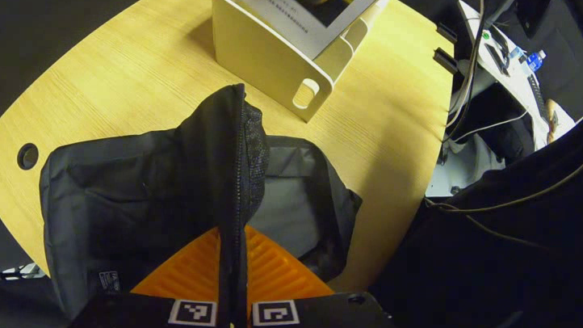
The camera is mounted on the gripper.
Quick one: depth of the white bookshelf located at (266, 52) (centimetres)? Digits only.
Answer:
35.7
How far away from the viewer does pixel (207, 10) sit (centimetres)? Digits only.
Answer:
47.6
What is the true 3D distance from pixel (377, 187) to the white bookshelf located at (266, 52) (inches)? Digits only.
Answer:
13.9
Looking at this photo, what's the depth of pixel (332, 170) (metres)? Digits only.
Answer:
0.394
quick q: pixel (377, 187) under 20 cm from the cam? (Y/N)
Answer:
N.
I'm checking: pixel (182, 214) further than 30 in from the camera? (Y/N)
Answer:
N.
